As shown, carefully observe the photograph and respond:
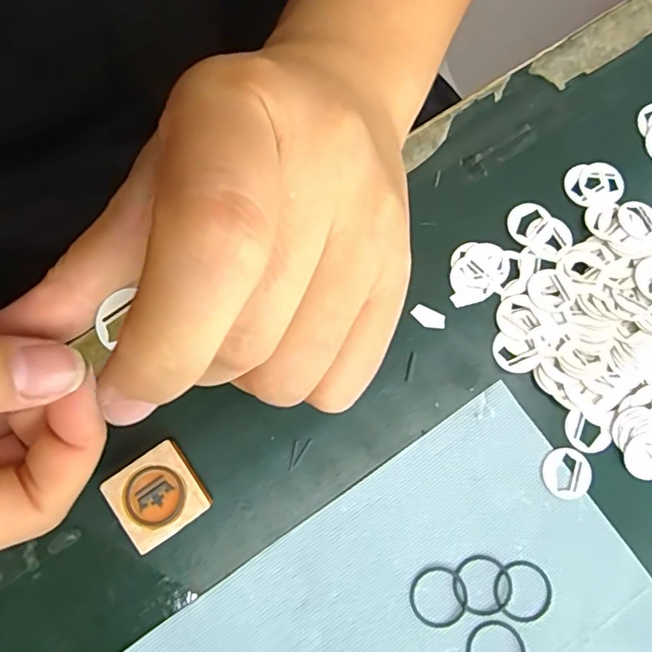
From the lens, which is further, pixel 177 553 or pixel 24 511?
pixel 177 553

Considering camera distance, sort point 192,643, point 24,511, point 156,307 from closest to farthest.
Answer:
point 156,307 < point 24,511 < point 192,643

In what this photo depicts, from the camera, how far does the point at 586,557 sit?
0.659 feet

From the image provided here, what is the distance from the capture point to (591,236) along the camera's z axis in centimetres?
22.0

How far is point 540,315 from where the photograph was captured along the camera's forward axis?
0.212 m

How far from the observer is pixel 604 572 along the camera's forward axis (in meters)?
0.200

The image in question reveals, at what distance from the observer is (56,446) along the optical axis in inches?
5.87

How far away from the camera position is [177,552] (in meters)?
0.200

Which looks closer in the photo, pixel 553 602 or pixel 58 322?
pixel 58 322

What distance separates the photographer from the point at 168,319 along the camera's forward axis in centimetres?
8.6

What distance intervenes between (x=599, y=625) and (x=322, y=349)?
0.159 m

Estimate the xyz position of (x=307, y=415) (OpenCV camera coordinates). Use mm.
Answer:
(-7, 34, 207)

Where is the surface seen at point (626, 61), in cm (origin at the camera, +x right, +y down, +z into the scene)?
(12.8, -11.3, 23.6)

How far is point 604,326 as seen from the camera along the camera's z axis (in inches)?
8.29

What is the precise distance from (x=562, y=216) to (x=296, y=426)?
135mm

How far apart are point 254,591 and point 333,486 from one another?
4.6 cm

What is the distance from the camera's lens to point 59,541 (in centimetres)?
19.9

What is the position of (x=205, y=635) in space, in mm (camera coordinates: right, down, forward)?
(-43, 110, 196)

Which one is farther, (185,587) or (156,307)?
(185,587)

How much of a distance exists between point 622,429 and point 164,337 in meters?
0.184

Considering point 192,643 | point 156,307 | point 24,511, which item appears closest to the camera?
point 156,307

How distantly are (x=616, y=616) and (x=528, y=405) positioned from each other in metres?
0.080

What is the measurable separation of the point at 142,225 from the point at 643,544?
8.01 inches
